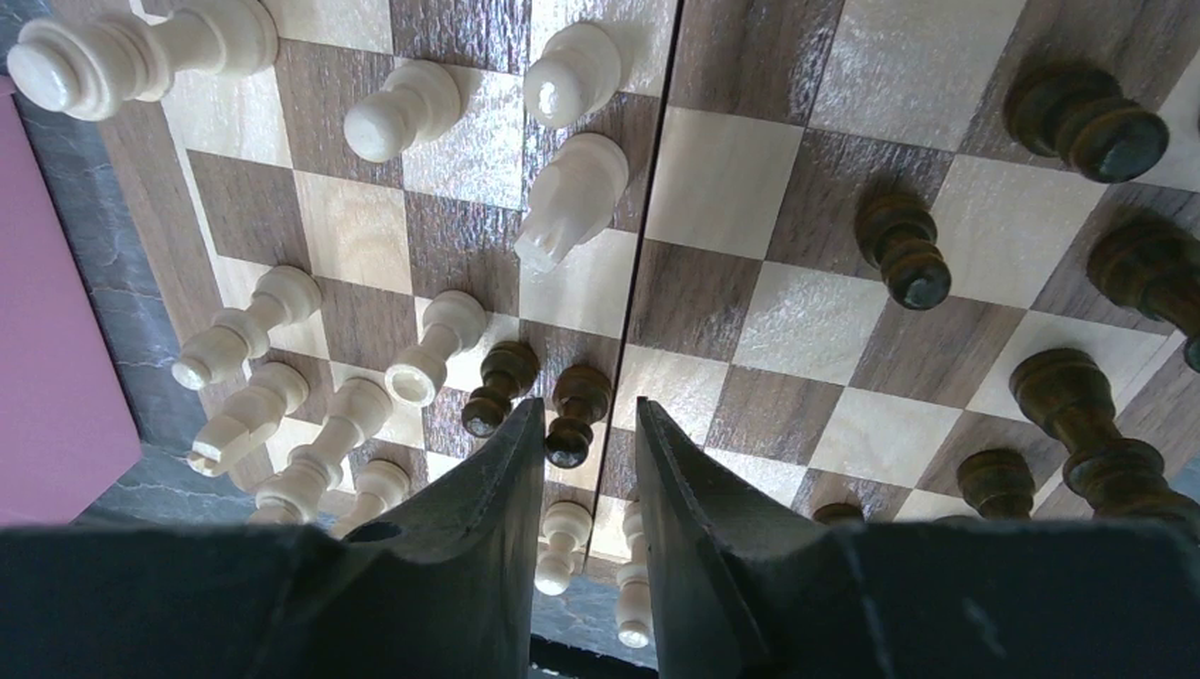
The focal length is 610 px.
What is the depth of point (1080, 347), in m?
0.138
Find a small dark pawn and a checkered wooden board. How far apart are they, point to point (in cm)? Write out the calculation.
Small dark pawn: at (510, 367), depth ≈ 16.3 cm
Checkered wooden board: at (835, 392), depth ≈ 15.7 cm
Difference across the image ≈ 8.5 cm
Depth difference = 16.3 - 15.7 = 0.6 cm
Distance = sqrt(difference across the image^2 + depth difference^2) = sqrt(8.5^2 + 0.6^2) = 8.5 cm
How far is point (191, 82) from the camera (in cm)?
14.3
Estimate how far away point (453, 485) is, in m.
0.092
